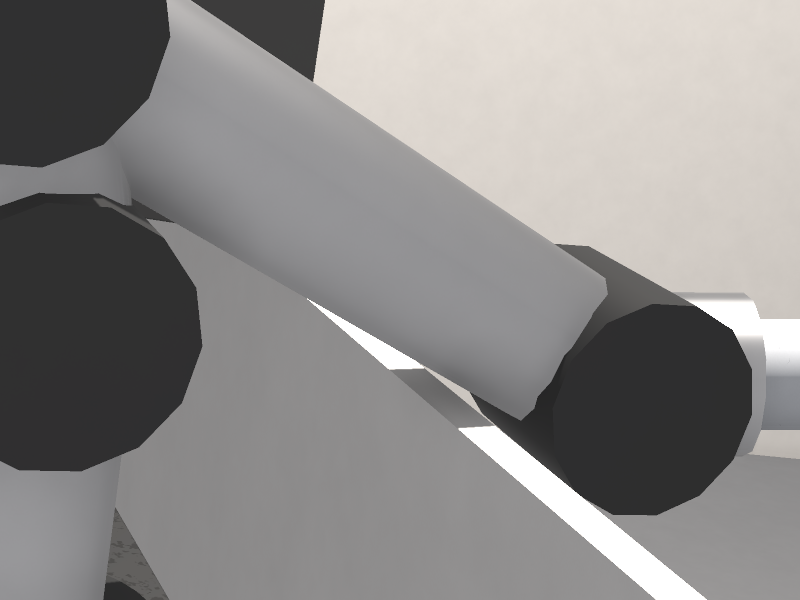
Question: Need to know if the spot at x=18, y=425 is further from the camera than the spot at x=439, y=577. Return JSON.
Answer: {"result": false}

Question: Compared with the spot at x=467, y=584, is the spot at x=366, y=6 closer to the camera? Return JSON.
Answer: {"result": false}

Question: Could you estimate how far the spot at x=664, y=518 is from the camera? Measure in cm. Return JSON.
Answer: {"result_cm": 392.8}

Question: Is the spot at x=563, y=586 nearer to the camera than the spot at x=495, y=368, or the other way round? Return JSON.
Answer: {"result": "spot at x=563, y=586"}

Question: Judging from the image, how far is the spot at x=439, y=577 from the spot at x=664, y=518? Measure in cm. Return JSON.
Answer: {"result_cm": 322.6}

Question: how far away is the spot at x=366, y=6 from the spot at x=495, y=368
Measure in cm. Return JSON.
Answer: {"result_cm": 334.0}

